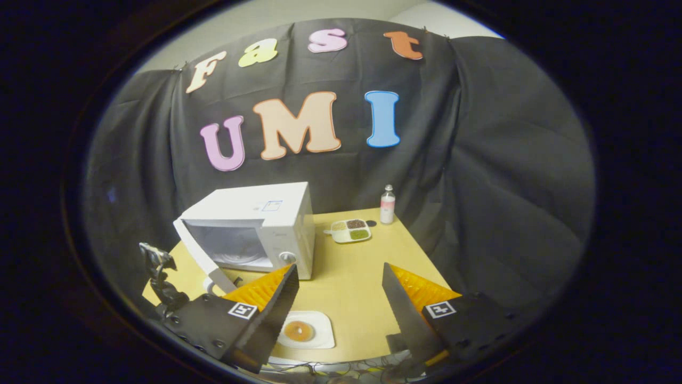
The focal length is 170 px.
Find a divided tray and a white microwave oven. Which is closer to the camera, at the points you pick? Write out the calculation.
Divided tray: pixel (350, 231), depth ≈ 70.1 cm
White microwave oven: pixel (266, 224), depth ≈ 37.0 cm
Compare the depths: 37.0 < 70.1
Closer: white microwave oven
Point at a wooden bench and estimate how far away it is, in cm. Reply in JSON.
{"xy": [351, 277], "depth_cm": 47.6}
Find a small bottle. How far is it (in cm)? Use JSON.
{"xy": [387, 205], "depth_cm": 69.4}
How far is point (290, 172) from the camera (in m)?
0.772
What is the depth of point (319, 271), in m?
0.509
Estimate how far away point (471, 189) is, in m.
0.617
